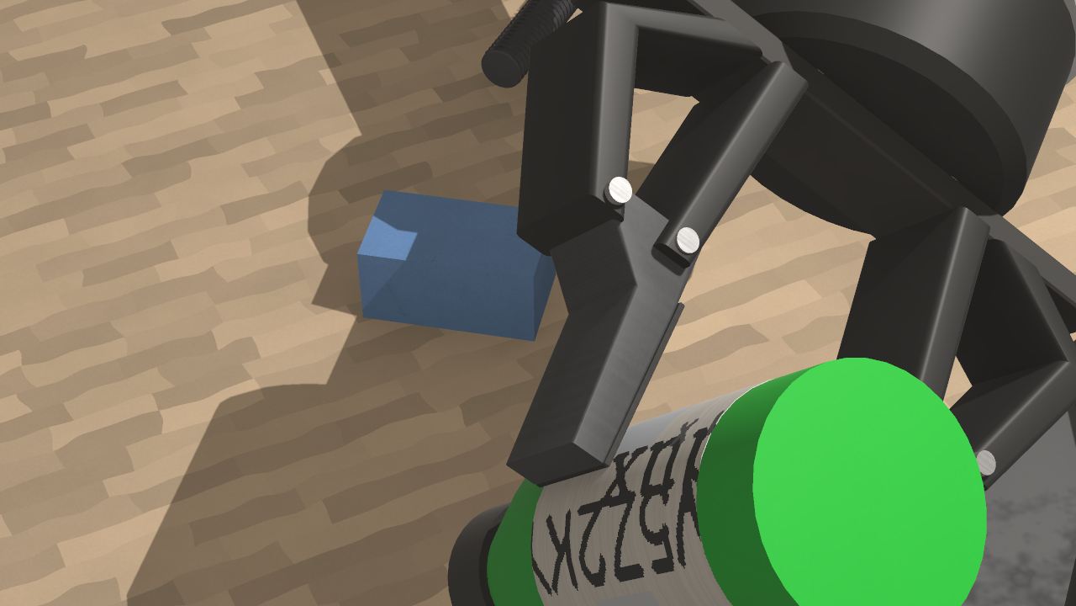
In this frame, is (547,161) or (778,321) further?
(778,321)

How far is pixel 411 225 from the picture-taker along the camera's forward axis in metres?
0.66

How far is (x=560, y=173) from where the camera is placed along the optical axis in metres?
0.37

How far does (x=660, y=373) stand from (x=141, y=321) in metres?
0.16

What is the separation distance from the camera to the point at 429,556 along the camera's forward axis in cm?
59.6

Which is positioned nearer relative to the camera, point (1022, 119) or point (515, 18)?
point (1022, 119)

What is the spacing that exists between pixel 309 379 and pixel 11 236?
0.407 ft

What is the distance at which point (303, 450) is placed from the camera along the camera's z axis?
0.63 meters

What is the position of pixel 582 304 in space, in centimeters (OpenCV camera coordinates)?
(0.8, 0.0, 37.4)

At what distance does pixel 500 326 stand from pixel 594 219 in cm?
29.8

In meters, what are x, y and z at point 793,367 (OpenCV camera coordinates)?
(0.078, 0.020, 0.651)

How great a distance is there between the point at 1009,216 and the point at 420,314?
0.650 feet

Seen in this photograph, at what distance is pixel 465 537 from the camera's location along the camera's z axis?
1.331 feet

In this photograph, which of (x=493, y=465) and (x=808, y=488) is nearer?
(x=808, y=488)

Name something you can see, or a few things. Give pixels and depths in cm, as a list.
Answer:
- block (452, 267): 64.7 cm

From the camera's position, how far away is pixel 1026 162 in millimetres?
392

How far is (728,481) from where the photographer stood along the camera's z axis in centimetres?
31.3

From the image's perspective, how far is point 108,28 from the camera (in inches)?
31.05
